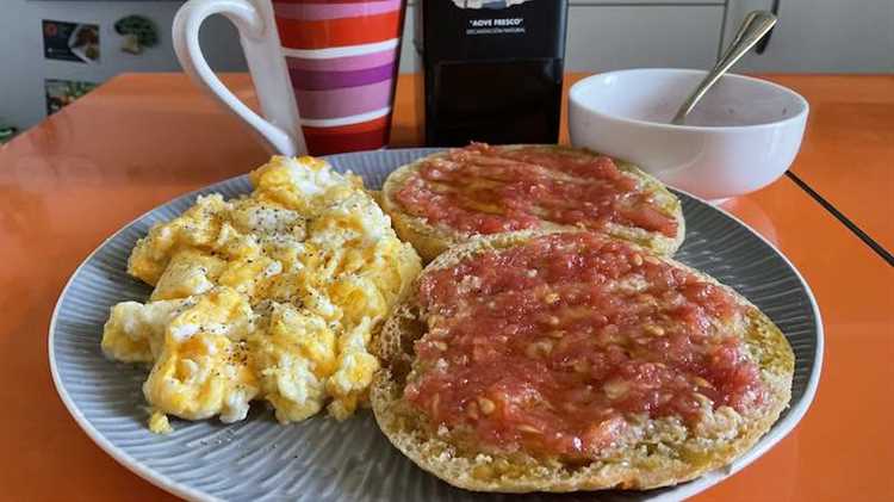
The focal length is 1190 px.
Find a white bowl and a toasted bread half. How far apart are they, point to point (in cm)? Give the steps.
White bowl: pixel (709, 135), depth ~ 48.8 cm
Toasted bread half: pixel (607, 468), depth ~ 34.7 cm
Gap in the image plane ~ 12.6 cm
Depth gap = 48.8 - 34.7 = 14.1 cm
Straight-line distance = sqrt(gap in the image plane**2 + depth gap**2) = sqrt(12.6**2 + 14.1**2) = 18.9 cm
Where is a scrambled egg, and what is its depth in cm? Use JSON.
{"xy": [265, 298], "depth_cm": 40.7}
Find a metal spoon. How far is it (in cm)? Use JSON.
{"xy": [730, 57], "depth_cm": 54.2}
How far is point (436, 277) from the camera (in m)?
0.42
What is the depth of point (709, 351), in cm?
38.0
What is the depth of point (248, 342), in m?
0.39
